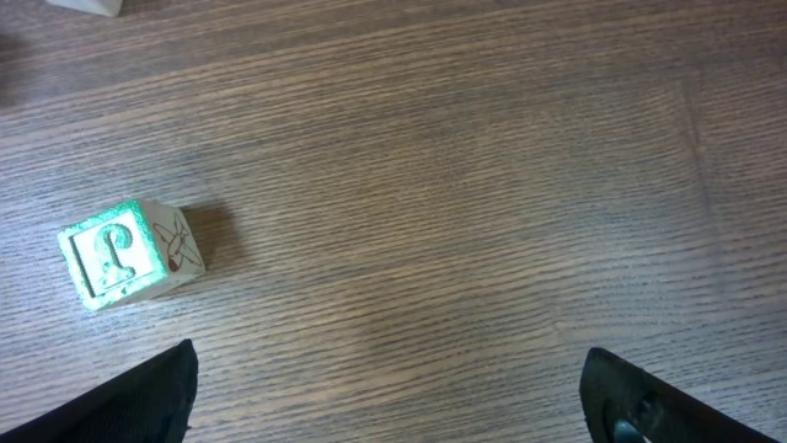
**what is distance of the green-faced cube seen at <129, 247> to the camera
Answer in centimetres.**
The camera sees the green-faced cube seen at <129, 247> at a depth of 13.3 cm.

**Aligning with the green-faced cube seen at <129, 247>. Lateral correction? Vertical correction, in centimetres?**
Lining up the fingers on the green-faced cube seen at <129, 247> means moving them 8.8 cm to the left and 0.7 cm up.

